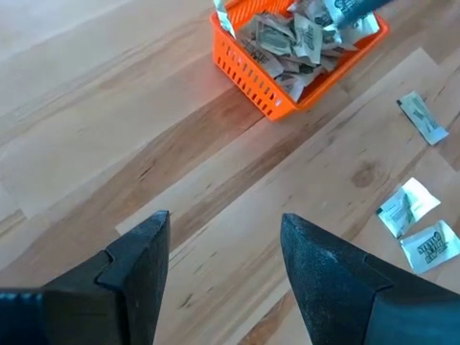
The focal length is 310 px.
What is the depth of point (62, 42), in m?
0.289
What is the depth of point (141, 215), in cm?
25.9
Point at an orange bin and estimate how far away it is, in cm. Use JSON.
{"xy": [234, 61], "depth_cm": 28.1}
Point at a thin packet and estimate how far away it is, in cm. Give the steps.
Location: (434, 244)
Endpoints: (424, 229), (441, 263)
Size in the image = √((441 - 424)² + (263 - 229)²) = 38 px
Actual size ≈ 3.5 cm
Depth = focal length × actual size / size in the image = 310 × 3.5 / 38 = 28.6 cm
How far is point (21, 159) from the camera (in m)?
0.252
